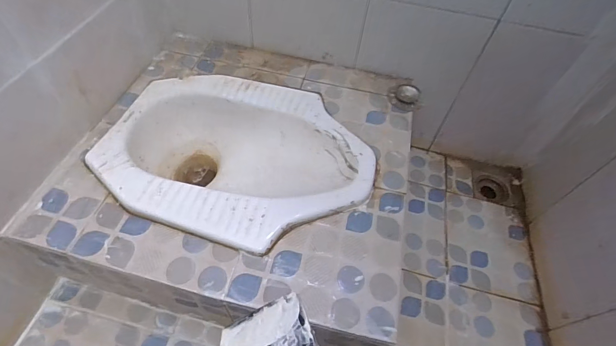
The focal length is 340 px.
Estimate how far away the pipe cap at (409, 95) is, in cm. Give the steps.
Opposite edges: (395, 94), (420, 94)
True size ≈ 5.7 cm
Size in pixels = 420 − 395 = 25 px
Distance = focal length × true size ÷ size in pixels = 340 × 5.7 ÷ 25 = 77.5 cm
